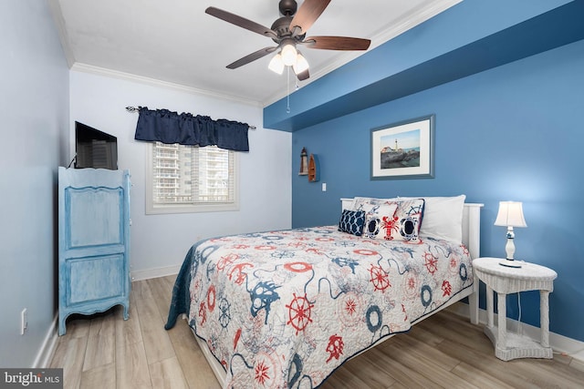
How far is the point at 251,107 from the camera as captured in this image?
427 centimetres

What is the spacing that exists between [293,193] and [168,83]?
2.55 m

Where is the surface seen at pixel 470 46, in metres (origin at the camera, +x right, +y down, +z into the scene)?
(1.32, -1.10, 1.93)

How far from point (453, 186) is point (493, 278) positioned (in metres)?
1.01

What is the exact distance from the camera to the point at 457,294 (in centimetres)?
212

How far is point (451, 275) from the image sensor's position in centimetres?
204

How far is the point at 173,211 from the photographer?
3.60 meters

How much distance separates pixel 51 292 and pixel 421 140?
366 cm

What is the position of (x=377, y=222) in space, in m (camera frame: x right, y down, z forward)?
(0.78, 0.26, 2.38)

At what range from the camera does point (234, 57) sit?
2.88 metres

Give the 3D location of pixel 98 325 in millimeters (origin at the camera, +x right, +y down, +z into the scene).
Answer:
(-1673, 1134, 2242)

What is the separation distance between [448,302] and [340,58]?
2.57 meters

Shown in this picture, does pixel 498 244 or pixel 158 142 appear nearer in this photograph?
pixel 498 244

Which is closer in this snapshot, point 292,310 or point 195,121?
point 292,310

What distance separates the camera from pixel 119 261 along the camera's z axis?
2348mm

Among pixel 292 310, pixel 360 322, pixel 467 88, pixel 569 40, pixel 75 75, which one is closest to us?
pixel 292 310

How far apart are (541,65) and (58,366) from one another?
4.09 metres

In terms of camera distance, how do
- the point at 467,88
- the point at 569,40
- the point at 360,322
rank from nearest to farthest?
the point at 360,322, the point at 569,40, the point at 467,88

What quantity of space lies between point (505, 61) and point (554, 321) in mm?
2088

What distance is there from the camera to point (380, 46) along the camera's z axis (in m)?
2.49

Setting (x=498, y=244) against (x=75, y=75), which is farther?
(x=75, y=75)

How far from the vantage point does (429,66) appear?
7.29 ft

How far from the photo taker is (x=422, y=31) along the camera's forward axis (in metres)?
2.17
